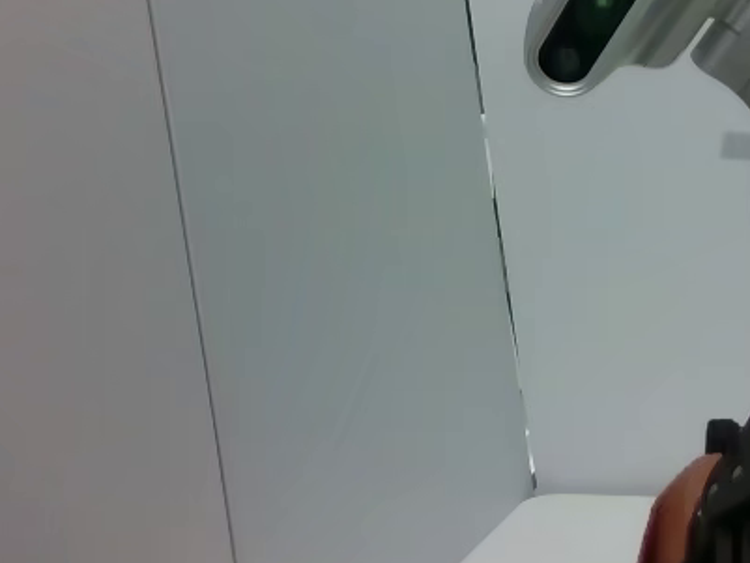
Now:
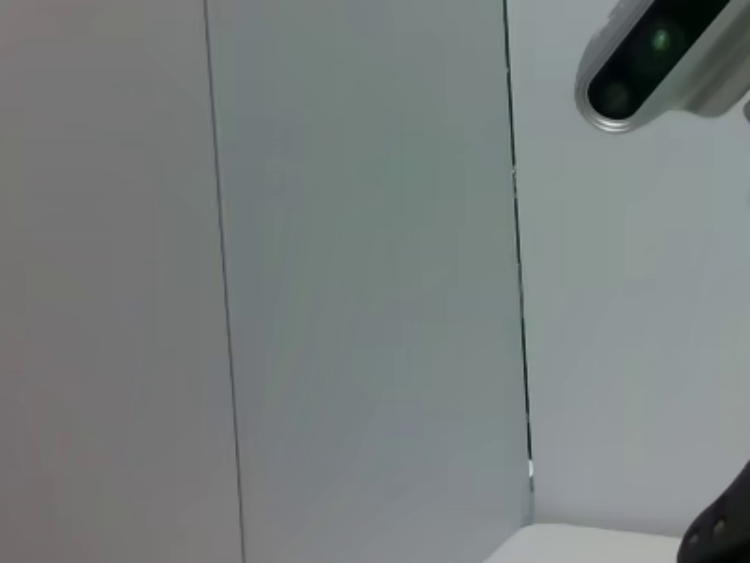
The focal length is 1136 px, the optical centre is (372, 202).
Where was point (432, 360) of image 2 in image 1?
[417, 341]
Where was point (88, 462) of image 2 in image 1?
[66, 464]
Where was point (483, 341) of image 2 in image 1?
[468, 319]
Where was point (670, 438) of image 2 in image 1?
[662, 401]
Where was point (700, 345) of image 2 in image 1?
[684, 305]
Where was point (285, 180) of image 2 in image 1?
[248, 171]
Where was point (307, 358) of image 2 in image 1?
[286, 347]
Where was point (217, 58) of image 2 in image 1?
[168, 54]
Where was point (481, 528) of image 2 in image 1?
[481, 505]
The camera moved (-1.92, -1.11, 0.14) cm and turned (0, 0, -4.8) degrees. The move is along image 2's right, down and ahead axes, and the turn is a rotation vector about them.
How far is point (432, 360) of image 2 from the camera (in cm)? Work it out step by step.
Same point in image 1: (417, 341)
Lens distortion: small
With the camera's turn undone = (417, 341) rotated by (0, 0, 4.8) degrees = (405, 344)
Shift in x = 405 − 432 = -27 px
Pixels from centre = 405 − 372 = 33 px
Depth = (focal length × move right − pixels from centre × move ahead) ÷ shift = (1136 × (-1.92) − 33 × 0.14) ÷ (-27) = (-2181.12 − 4.62) ÷ (-27) = -2185.74 ÷ (-27) = 81.0 cm
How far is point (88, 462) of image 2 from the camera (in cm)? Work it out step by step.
Same point in image 1: (66, 464)
Lens distortion: small
With the camera's turn undone = (66, 464) rotated by (0, 0, 4.8) degrees = (45, 437)
Shift in x = 45 − 88 = -43 px
Pixels from centre = 45 − 372 = -327 px
Depth = (focal length × move right − pixels from centre × move ahead) ÷ shift = (1136 × (-1.92) − (-327) × 0.14) ÷ (-43) = (-2181.12 − (-45.78)) ÷ (-43) = -2135.34 ÷ (-43) = 49.7 cm
